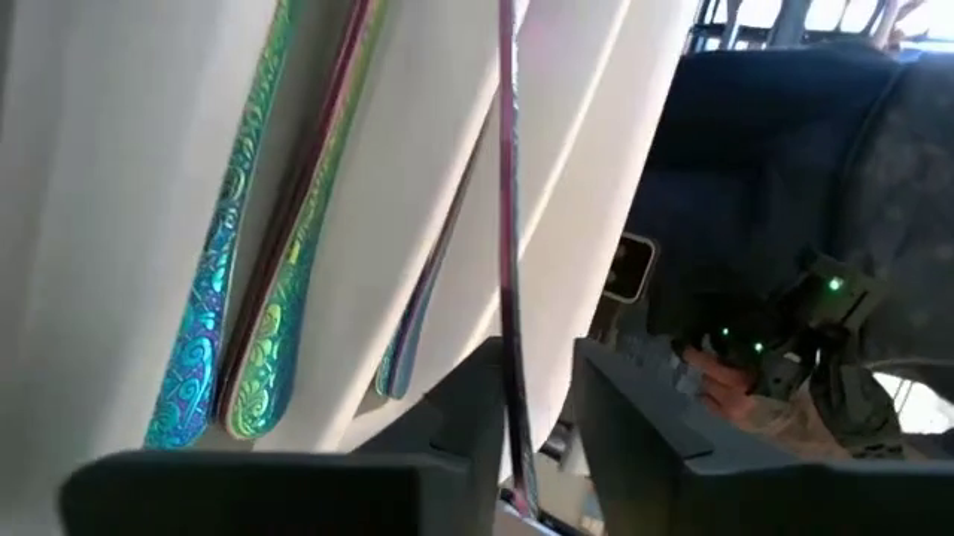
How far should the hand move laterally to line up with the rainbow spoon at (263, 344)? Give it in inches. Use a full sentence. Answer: For the fingers to line up with the rainbow spoon at (263, 344), the hand should shift 2.4 in left.
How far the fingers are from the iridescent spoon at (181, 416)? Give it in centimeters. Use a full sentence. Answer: The Euclidean distance from the gripper fingertips to the iridescent spoon at (181, 416) is 7.5 cm.
